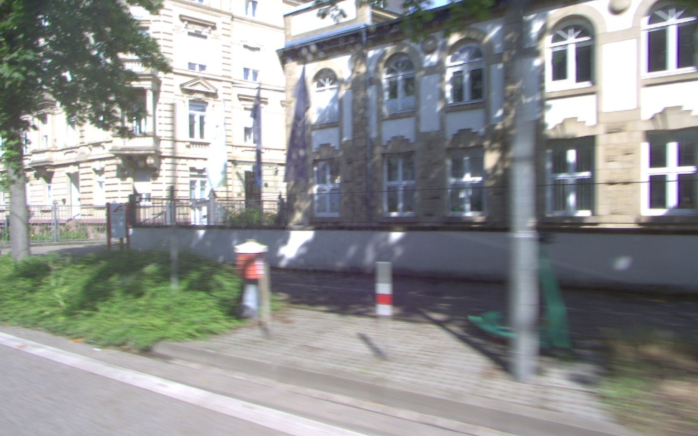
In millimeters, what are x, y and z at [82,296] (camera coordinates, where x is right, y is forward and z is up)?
(-4104, 6247, -1153)

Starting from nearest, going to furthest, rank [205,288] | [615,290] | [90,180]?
[205,288]
[615,290]
[90,180]

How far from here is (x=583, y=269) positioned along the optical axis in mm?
7172

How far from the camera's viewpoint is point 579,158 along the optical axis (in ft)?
43.1

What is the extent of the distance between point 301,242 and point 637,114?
9.95m

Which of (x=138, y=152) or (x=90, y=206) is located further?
(x=90, y=206)

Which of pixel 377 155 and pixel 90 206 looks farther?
pixel 90 206

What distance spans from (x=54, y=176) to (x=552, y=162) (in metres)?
29.1

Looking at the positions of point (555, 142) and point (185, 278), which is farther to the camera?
point (555, 142)

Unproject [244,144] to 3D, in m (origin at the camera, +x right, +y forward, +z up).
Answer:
(-6.55, 25.83, 4.46)

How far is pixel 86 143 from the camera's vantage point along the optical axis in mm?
24586

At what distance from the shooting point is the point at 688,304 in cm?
627

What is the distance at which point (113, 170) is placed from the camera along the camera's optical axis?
23.4 metres

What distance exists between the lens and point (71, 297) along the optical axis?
252 inches

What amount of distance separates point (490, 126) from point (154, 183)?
18268mm

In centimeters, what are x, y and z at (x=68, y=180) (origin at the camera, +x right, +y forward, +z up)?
(-1800, 2604, 234)

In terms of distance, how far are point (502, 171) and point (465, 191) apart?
1.36 metres

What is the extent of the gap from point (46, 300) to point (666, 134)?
15360 mm

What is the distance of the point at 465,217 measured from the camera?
550 inches

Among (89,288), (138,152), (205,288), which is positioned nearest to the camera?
(205,288)

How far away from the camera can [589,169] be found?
1296 cm

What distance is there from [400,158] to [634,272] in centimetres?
944

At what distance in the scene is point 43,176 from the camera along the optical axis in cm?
2738
